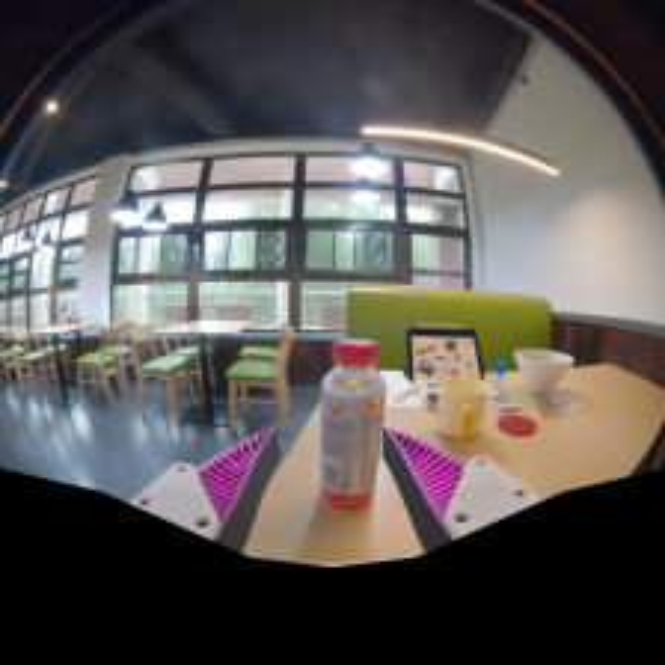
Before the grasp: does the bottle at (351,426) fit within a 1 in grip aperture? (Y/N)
N
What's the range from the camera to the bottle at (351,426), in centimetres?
22.0 cm
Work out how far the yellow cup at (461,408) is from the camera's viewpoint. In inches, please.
14.5 in
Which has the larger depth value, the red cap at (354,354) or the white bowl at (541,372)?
the white bowl
